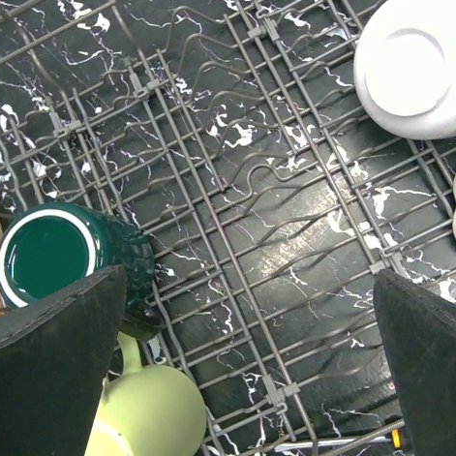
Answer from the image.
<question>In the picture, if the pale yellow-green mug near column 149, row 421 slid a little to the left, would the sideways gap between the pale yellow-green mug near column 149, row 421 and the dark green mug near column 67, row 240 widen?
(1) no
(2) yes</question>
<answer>1</answer>
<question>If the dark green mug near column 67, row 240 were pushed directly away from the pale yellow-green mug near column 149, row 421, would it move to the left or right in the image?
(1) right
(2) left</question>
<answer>2</answer>
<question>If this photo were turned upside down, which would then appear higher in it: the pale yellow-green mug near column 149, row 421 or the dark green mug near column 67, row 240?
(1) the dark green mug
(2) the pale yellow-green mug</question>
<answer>2</answer>
